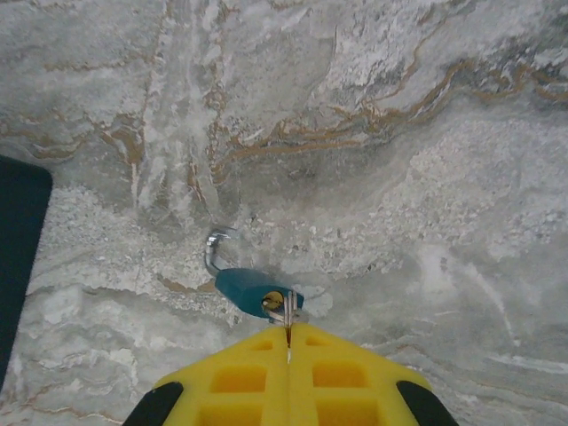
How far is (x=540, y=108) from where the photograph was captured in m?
0.128

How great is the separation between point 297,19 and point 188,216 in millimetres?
104

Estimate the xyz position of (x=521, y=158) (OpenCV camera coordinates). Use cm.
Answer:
(8.7, -2.0, 12.7)

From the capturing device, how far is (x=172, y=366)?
148mm

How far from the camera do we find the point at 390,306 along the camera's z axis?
130mm

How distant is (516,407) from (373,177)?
9.3cm

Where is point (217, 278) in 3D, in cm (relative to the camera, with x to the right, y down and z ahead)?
(-2.8, 2.7, 14.3)

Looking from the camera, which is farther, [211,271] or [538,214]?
[211,271]

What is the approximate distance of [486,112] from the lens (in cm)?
13.3

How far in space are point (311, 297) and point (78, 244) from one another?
0.119 m

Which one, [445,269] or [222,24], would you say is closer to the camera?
[445,269]

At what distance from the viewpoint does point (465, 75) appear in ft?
0.449

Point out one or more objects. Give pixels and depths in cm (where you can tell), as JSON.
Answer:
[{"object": "small silver key", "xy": [286, 311]}, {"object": "teal metal padlock", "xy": [250, 289], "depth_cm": 11.6}]

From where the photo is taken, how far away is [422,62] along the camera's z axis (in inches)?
5.60

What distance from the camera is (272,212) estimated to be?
148 millimetres

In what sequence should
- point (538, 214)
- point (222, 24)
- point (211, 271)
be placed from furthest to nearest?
point (222, 24), point (211, 271), point (538, 214)

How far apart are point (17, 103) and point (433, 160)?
227 mm

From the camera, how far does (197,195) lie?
159 millimetres
